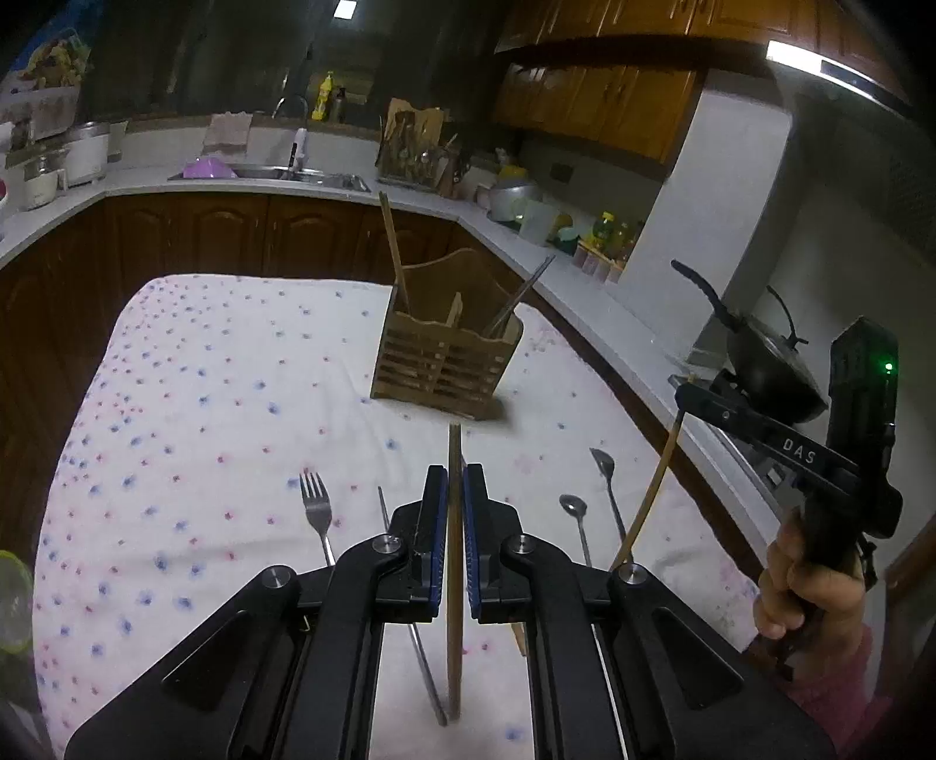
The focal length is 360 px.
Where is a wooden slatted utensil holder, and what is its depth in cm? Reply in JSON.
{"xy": [433, 355], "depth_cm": 39.7}
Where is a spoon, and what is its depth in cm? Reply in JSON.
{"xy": [573, 505], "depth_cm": 38.4}
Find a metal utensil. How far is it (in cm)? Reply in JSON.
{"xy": [414, 632], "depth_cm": 22.9}
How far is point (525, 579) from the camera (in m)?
0.069
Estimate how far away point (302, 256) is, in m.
1.205
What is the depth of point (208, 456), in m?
0.281
